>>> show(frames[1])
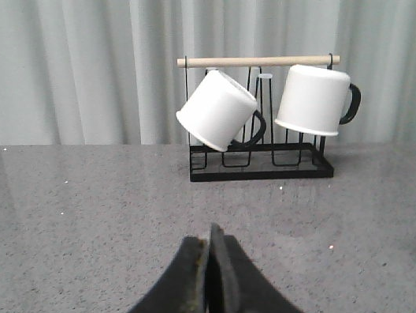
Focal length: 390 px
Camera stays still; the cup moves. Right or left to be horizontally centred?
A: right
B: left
B
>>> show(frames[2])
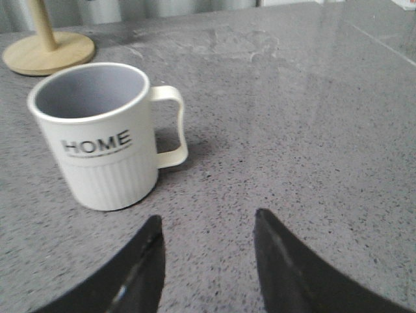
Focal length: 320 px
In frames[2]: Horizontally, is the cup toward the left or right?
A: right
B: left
B
